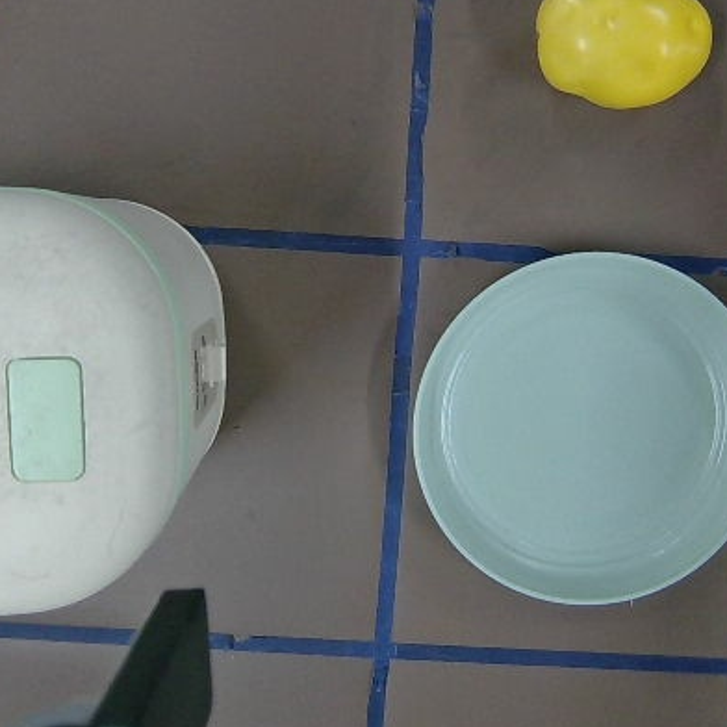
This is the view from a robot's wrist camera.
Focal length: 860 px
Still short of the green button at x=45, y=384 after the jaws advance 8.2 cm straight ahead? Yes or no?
yes
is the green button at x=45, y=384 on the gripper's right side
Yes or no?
no
